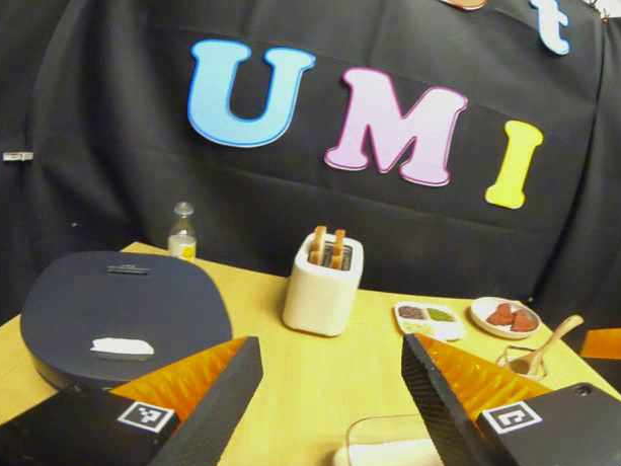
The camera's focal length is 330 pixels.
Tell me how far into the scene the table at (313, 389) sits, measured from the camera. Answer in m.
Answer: 0.48m
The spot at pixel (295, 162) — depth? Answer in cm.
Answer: 84cm
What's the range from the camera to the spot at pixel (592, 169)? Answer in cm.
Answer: 81cm
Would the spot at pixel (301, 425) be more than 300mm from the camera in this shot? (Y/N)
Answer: Y
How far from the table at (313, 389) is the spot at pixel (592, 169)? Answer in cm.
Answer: 116cm
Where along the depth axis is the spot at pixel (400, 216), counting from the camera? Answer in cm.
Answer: 90cm
